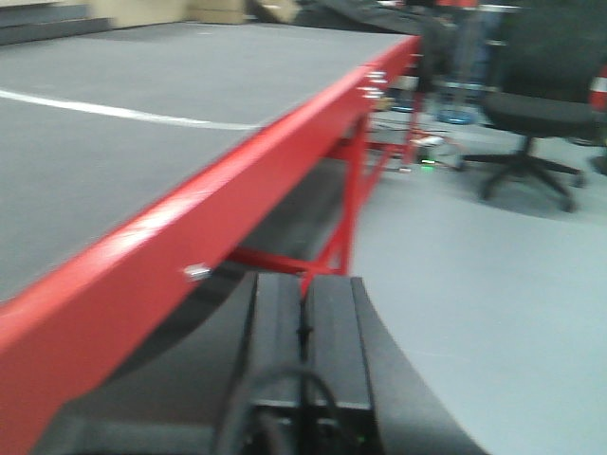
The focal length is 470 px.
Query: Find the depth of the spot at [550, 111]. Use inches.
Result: about 88.7 inches
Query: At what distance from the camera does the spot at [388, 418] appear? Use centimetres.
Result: about 7.2 centimetres
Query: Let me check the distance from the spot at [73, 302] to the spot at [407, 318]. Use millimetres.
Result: about 1399 millimetres
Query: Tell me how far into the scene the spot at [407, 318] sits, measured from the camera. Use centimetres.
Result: about 156.4 centimetres
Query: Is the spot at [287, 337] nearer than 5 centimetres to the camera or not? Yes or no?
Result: no
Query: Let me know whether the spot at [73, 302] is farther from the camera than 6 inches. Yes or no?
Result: yes
